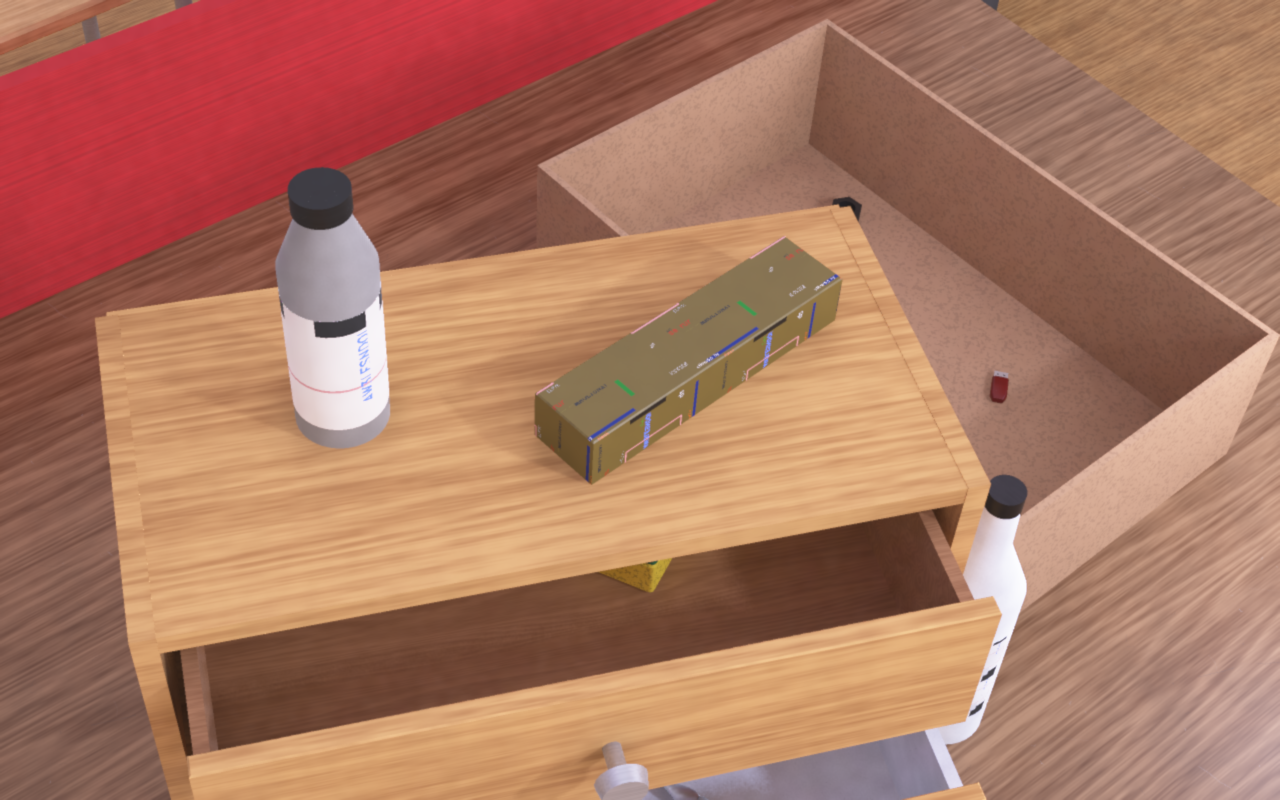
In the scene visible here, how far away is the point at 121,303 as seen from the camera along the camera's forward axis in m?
1.875

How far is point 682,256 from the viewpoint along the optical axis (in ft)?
3.529

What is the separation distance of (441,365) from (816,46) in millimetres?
1087

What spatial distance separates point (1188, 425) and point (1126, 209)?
1.489 ft

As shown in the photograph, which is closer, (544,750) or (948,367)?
(544,750)

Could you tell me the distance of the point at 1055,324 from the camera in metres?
1.914

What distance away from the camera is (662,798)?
1102mm

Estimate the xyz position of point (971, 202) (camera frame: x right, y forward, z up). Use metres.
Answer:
(0.350, 1.927, 0.208)

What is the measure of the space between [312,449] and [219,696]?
0.492 ft

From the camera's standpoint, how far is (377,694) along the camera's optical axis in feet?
3.283

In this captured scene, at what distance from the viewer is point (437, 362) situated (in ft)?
3.310

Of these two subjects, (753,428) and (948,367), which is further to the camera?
(948,367)

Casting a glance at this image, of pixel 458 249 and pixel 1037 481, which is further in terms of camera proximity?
pixel 458 249

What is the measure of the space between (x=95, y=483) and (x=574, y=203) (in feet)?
1.725

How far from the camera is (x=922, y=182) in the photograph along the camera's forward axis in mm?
1973

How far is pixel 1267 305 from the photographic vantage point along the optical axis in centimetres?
196.2

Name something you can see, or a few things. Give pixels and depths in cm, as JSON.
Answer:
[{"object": "box", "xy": [685, 359], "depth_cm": 97.2}, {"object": "plug", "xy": [999, 387], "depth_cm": 184.4}]

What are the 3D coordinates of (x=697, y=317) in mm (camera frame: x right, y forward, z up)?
(31, 994, 45)
